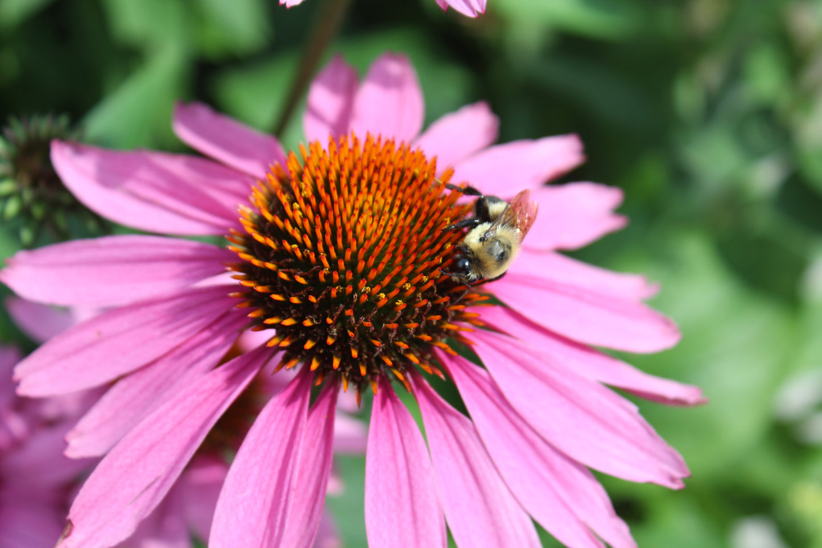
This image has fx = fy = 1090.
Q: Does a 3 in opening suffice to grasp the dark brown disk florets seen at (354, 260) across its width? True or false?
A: True
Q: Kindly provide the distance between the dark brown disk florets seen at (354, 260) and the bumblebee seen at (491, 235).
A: About 0.7 in
